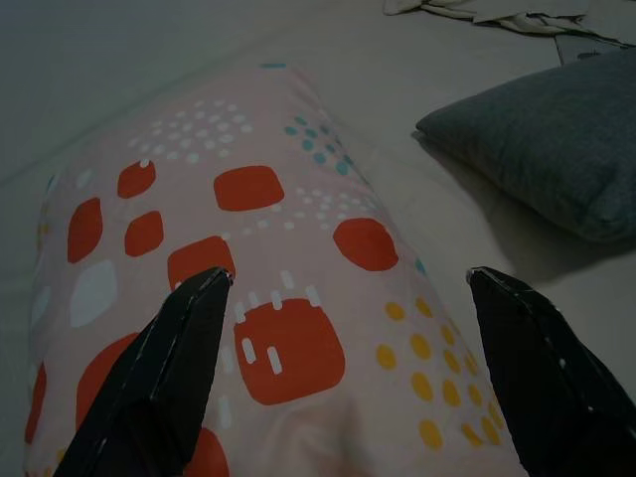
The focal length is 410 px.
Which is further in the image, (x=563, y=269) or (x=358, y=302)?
(x=563, y=269)

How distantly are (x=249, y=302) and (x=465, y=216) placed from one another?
0.28 meters

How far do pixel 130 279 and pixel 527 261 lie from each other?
373 millimetres

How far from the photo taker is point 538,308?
8.3 cm

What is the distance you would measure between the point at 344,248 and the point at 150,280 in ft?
0.50

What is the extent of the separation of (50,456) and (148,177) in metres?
0.24

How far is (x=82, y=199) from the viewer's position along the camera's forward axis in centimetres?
40.2

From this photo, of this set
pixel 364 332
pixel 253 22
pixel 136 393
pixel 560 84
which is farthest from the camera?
pixel 253 22

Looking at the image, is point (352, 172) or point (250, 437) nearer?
point (250, 437)

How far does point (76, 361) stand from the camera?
0.30 meters

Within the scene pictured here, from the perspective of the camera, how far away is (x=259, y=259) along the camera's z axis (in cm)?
31.1

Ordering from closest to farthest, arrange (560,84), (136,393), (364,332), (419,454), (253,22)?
(136,393) → (419,454) → (364,332) → (560,84) → (253,22)

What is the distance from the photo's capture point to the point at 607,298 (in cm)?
38.0

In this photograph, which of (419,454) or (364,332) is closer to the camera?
(419,454)

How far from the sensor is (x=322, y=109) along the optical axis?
1.646 ft

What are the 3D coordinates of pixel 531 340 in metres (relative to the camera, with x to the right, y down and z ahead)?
(0.042, 0.020, 0.081)

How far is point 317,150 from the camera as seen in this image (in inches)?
16.24

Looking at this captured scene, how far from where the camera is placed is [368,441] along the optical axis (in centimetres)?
23.0

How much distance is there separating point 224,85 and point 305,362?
0.36 metres

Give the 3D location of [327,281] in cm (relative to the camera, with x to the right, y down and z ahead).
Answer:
(0.6, 3.0, 29.5)

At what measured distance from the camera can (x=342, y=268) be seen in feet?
0.99

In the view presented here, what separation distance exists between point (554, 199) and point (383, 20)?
0.63 m

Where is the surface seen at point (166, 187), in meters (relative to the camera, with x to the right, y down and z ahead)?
(-0.142, -0.049, 0.376)
